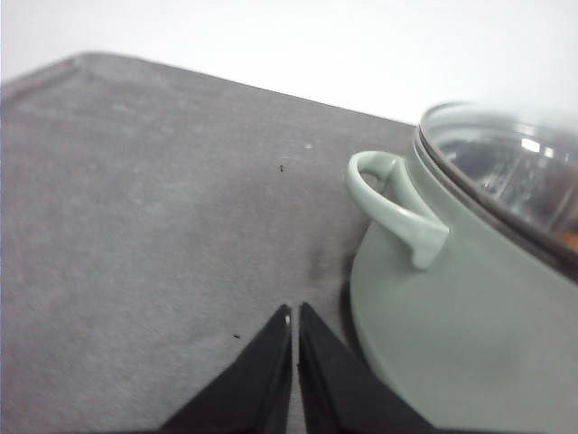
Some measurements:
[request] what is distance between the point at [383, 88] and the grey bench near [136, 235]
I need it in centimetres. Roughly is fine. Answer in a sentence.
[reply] A string stretched from the point at [383, 88] to the grey bench near [136, 235] would measure 53 centimetres.
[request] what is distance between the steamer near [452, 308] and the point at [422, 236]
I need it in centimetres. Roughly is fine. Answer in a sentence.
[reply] A string stretched from the steamer near [452, 308] to the point at [422, 236] would measure 4 centimetres.
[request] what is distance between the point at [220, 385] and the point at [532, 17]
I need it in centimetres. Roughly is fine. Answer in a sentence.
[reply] A string stretched from the point at [220, 385] to the point at [532, 17] would measure 75 centimetres.
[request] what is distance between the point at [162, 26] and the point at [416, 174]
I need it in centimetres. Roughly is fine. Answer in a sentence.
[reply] A string stretched from the point at [162, 26] to the point at [416, 174] would measure 61 centimetres.
